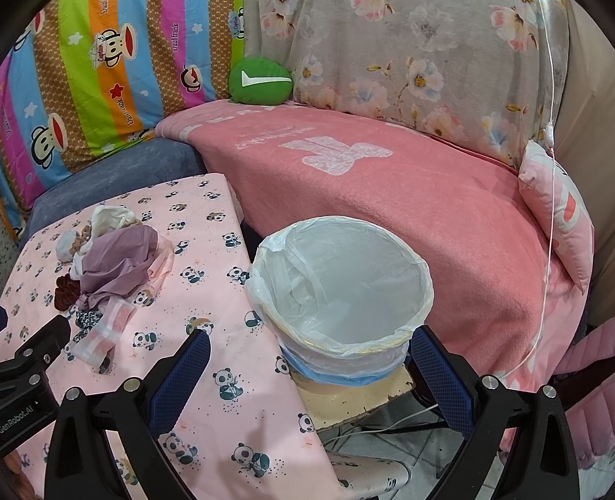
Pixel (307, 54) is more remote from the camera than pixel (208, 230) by 21 in.
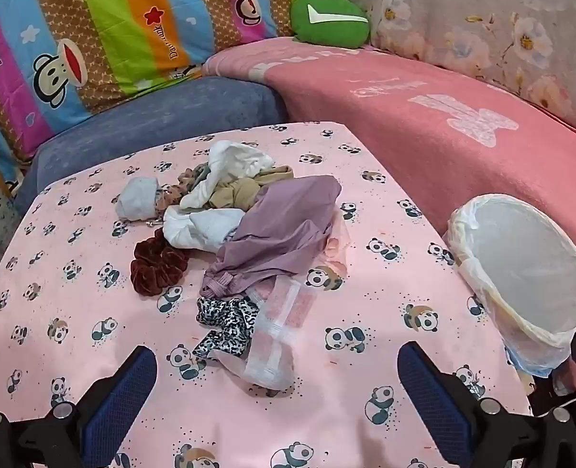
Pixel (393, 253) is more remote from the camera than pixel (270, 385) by 5 in.
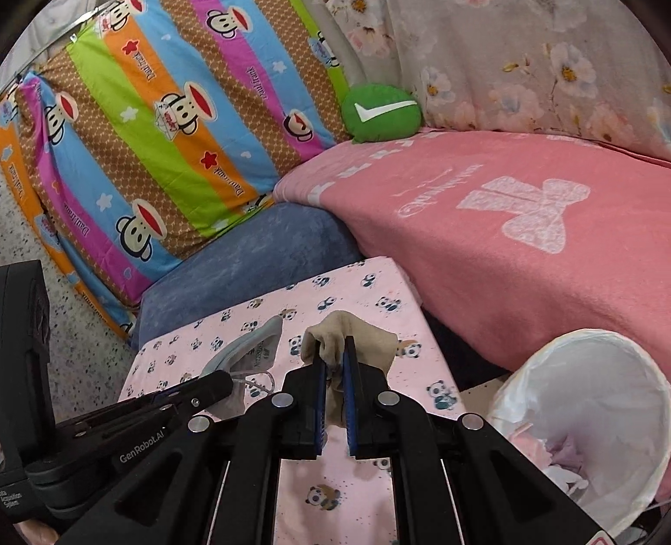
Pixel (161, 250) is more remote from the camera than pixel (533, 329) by 21 in.
